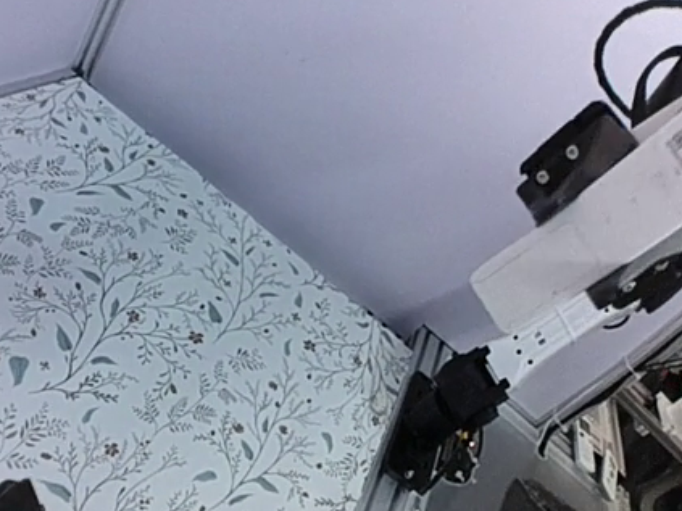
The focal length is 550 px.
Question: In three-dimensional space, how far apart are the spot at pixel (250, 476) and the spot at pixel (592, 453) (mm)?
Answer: about 754 millimeters

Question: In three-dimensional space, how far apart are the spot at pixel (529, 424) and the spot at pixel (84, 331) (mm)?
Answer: about 729 millimeters

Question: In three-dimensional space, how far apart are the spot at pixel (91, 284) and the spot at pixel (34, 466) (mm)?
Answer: about 224 millimeters

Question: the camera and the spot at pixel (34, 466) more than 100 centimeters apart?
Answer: no

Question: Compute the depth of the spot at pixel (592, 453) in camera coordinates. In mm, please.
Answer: about 963 millimeters

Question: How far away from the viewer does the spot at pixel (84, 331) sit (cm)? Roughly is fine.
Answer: about 51 centimeters

